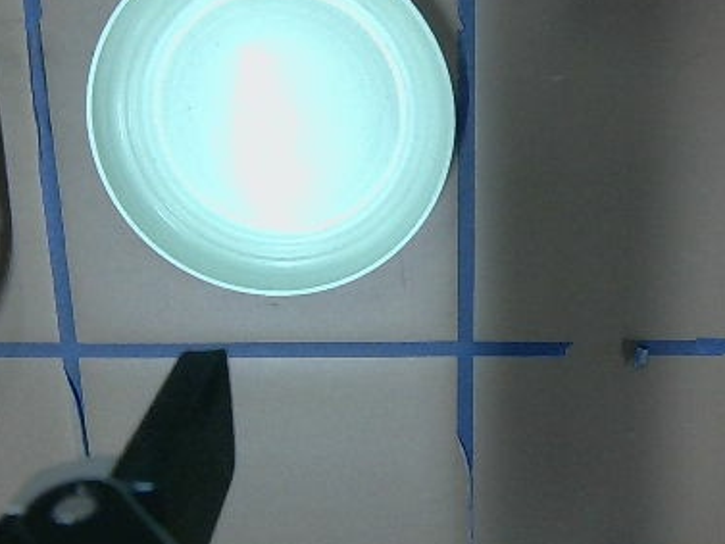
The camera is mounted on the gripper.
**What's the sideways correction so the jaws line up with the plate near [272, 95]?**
Left: 10.8 centimeters

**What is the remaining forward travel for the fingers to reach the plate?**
33.7 centimeters

